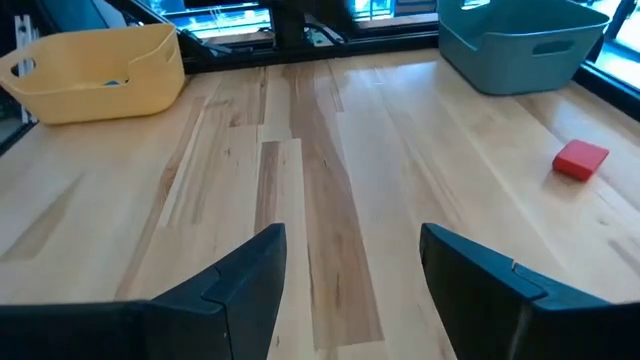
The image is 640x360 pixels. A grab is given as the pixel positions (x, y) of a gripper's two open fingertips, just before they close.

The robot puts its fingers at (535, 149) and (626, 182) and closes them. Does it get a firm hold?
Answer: Yes

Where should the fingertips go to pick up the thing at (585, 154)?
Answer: [[539, 142], [611, 200]]

